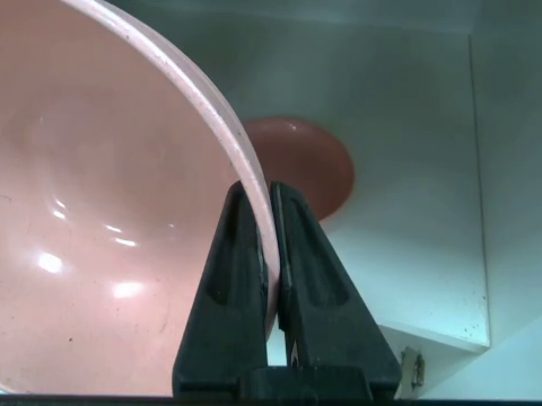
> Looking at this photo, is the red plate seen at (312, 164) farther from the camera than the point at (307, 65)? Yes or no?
No.
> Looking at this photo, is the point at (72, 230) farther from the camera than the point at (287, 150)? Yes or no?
No.
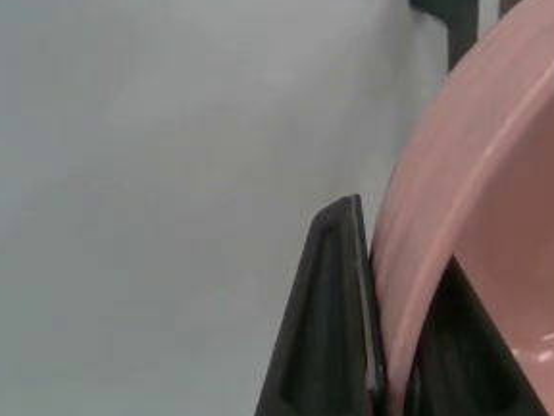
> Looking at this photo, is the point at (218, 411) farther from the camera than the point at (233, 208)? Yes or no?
Yes.
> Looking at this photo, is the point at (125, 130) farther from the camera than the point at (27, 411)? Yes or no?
No.
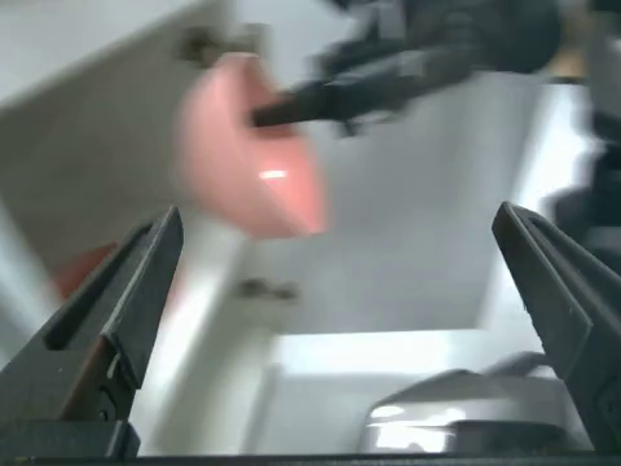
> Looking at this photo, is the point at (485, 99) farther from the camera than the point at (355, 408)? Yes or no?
No.
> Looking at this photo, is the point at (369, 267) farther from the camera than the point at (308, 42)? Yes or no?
Yes.
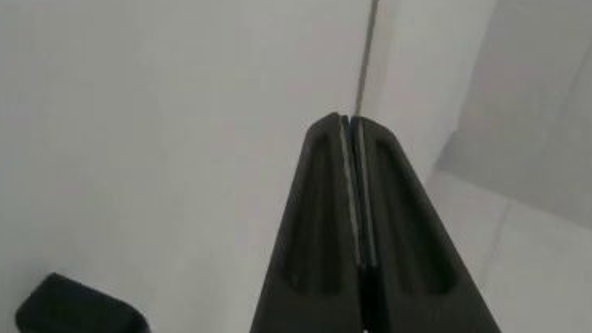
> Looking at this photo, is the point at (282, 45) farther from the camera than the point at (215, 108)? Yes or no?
Yes.
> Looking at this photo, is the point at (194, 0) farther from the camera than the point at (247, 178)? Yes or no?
No.
